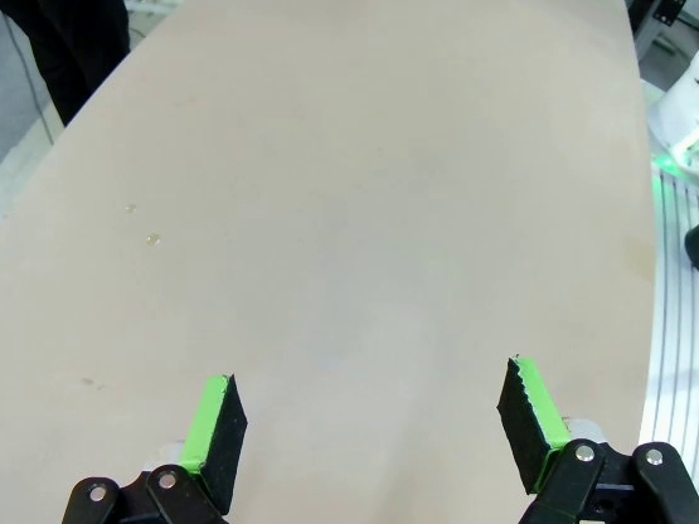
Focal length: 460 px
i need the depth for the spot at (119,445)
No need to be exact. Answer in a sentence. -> Its depth is about 28 centimetres.
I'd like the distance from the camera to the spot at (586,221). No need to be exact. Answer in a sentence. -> The depth is 40 centimetres.
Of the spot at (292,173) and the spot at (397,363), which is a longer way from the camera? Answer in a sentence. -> The more distant is the spot at (292,173).
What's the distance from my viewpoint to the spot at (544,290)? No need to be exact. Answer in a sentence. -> It's roughly 36 centimetres from the lens.
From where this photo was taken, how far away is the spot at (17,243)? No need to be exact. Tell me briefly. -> 34 centimetres, roughly.
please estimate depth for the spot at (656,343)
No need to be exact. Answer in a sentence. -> It's about 51 centimetres away.
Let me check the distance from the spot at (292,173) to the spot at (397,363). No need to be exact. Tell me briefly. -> ~18 centimetres
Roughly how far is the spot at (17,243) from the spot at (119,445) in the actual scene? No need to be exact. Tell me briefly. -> Somewhere around 21 centimetres.
